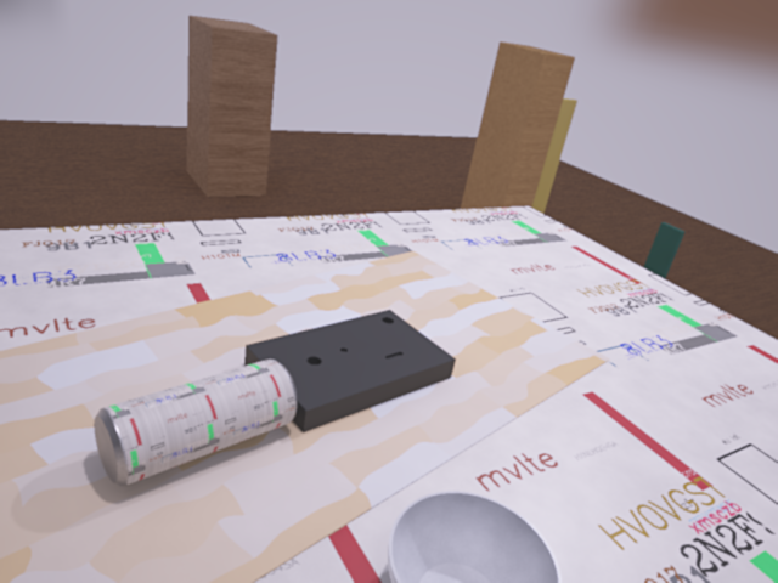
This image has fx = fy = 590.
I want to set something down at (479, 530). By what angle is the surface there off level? around 58°
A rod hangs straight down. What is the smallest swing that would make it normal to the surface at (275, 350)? around 0°
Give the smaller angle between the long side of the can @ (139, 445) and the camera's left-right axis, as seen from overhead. around 41°
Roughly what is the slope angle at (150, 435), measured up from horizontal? around 48°
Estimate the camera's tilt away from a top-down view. around 63°
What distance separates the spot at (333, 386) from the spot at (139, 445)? around 16 centimeters
